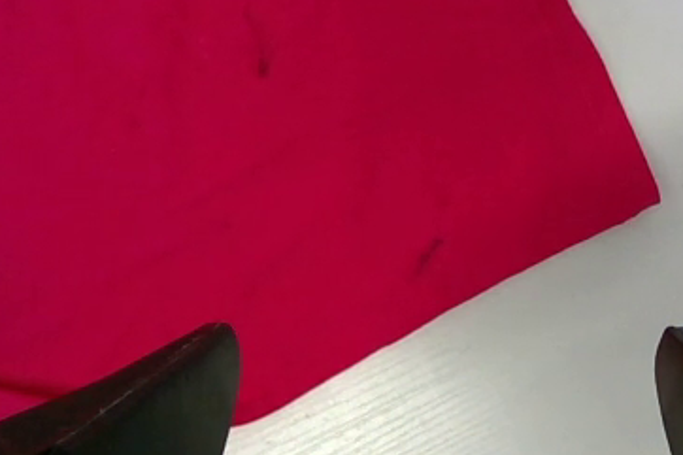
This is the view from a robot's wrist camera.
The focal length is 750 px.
Would a move to the left bring the gripper in line with the red cloth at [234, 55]?
A) Yes B) No

A

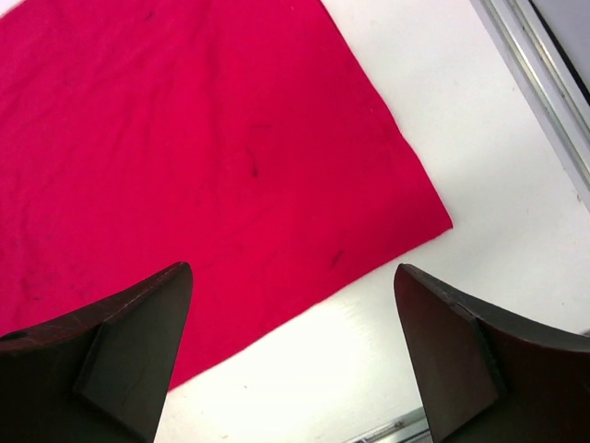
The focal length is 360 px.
Would a move to the left bring the gripper in line with the red cloth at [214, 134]?
A) No B) Yes

B

